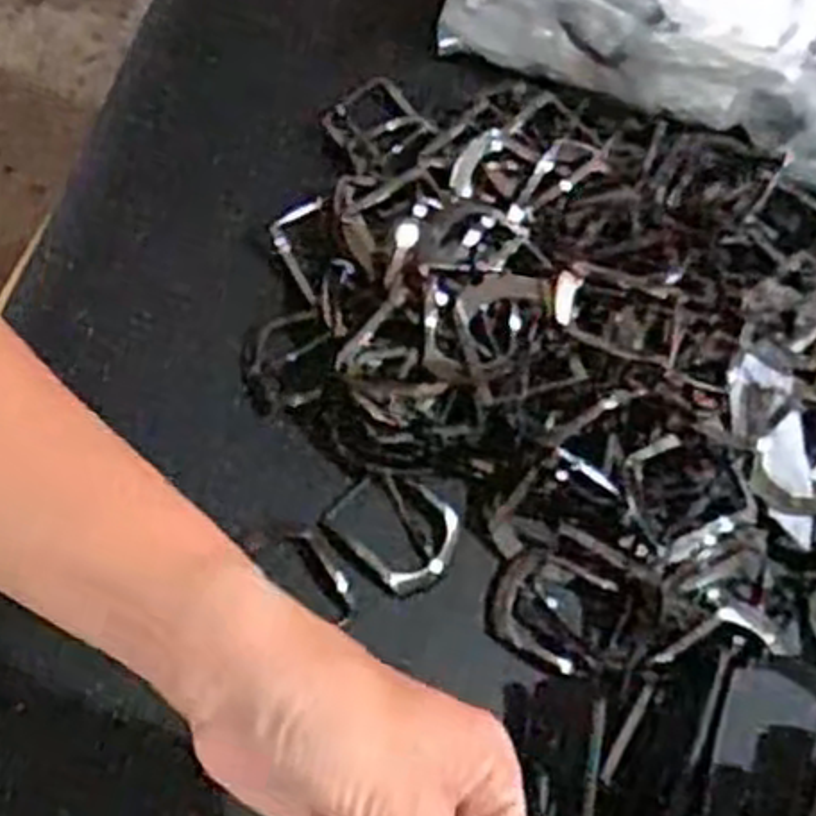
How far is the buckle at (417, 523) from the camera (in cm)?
52.1
